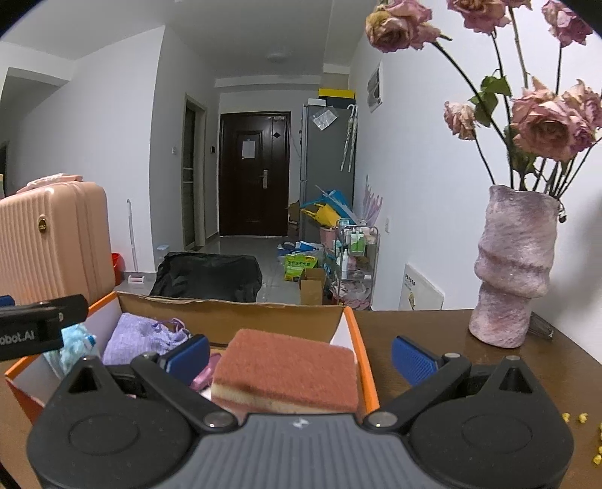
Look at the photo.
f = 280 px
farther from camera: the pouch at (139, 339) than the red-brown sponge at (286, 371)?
yes

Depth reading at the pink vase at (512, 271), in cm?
31cm

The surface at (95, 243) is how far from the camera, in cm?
39cm

